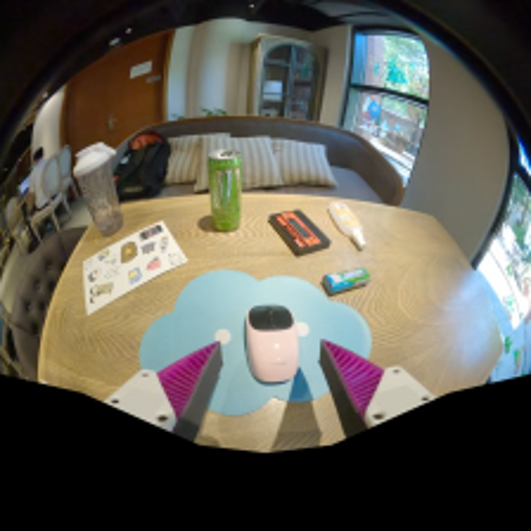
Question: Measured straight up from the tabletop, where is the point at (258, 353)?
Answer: 3.3cm

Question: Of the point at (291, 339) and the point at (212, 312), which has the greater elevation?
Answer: the point at (291, 339)

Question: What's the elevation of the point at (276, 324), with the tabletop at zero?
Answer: 3.5cm

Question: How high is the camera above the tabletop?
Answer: 25.6cm

